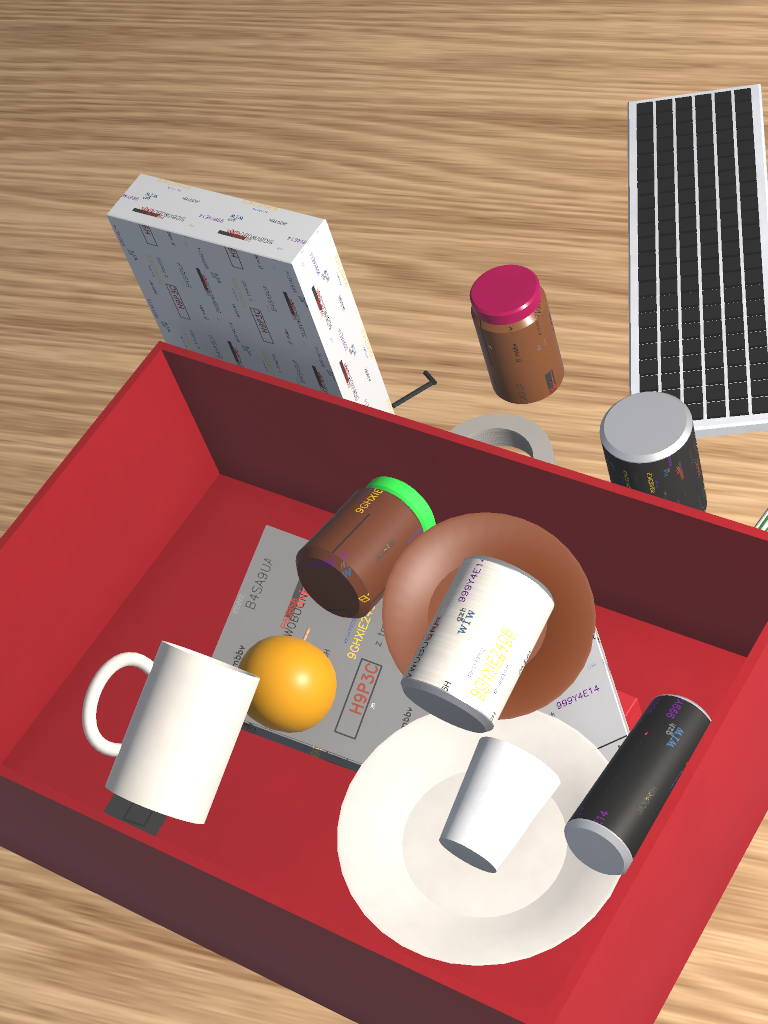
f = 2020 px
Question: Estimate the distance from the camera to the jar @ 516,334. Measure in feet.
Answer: 5.6 feet

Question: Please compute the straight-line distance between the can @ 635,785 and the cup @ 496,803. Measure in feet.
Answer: 0.3 feet

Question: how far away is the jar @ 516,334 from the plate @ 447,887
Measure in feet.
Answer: 1.7 feet

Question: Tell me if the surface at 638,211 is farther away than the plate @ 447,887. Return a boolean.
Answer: True

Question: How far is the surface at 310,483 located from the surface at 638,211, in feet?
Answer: 1.4 feet

